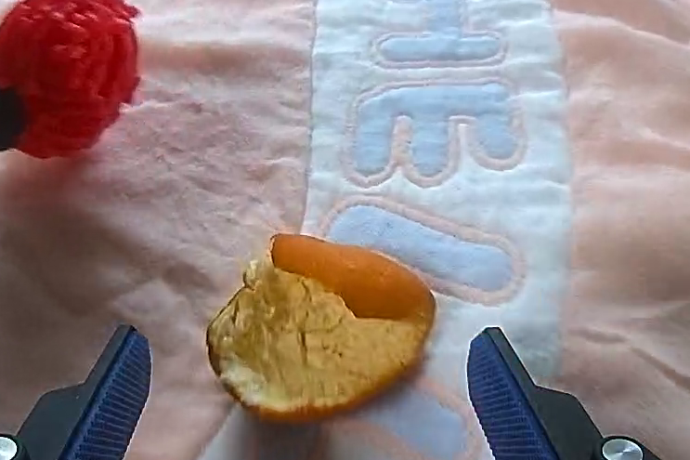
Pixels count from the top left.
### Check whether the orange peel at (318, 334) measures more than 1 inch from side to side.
yes

